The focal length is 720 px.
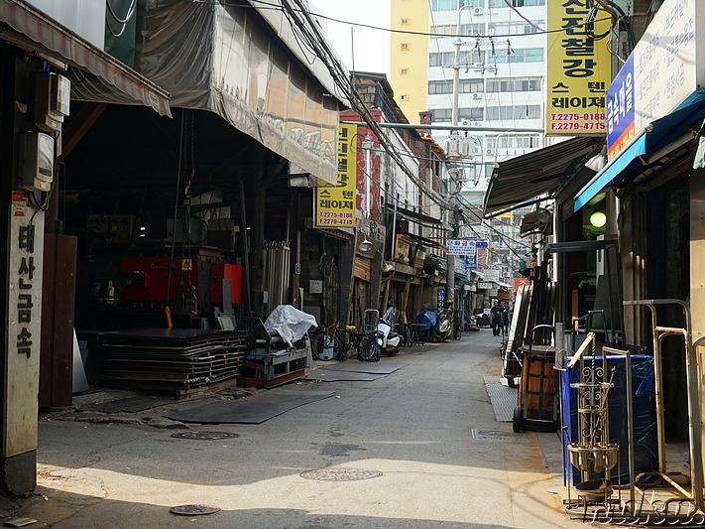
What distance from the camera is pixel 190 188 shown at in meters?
18.8

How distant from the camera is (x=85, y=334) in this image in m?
13.2

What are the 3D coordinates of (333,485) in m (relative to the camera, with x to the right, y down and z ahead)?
(-0.18, 2.07, 6.76)

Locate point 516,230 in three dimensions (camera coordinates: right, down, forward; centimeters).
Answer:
(1695, -349, 7457)

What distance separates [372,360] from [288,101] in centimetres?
1034

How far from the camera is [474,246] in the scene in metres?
32.9

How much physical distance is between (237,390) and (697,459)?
10059mm

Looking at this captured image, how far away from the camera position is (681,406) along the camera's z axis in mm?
8972

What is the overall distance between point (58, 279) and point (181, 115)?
5.71 meters

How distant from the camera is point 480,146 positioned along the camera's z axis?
55.5 m

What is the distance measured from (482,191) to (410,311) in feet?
118

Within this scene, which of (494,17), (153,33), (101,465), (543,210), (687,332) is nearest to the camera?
(687,332)

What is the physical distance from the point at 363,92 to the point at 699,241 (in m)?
26.9

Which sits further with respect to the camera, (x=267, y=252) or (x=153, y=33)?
(x=267, y=252)

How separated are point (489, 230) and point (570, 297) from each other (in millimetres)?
51941

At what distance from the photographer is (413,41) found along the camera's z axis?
72.8 meters

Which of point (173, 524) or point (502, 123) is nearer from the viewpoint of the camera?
point (173, 524)

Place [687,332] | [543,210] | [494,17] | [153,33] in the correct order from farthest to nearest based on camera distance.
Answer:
[494,17] > [543,210] > [153,33] > [687,332]

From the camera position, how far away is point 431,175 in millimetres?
45072

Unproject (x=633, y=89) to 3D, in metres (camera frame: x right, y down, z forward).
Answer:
(3.50, -2.18, 8.96)

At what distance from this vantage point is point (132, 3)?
11.1m

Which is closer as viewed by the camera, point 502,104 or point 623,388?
point 623,388

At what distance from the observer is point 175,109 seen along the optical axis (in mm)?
15691
